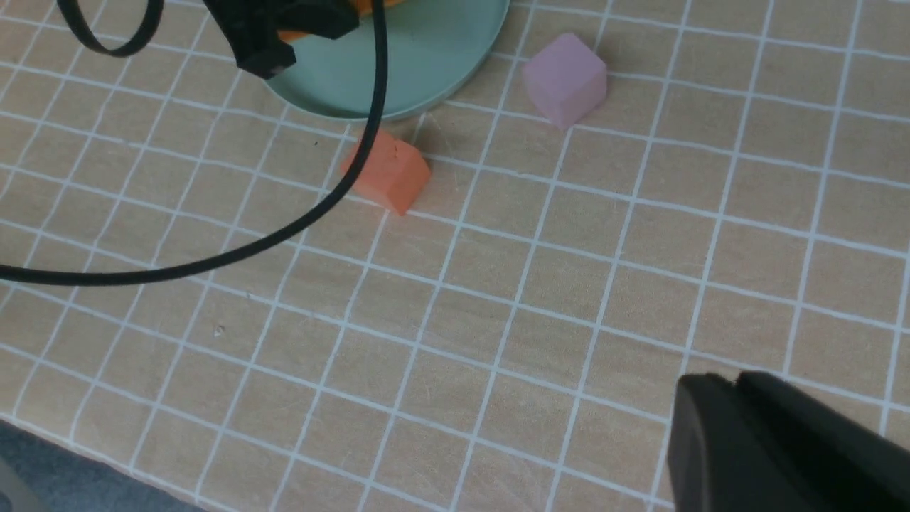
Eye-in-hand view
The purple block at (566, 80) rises 3.5 cm from the tabletop.
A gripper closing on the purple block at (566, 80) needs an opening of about 4.5 cm.
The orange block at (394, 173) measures 3.9 cm across.
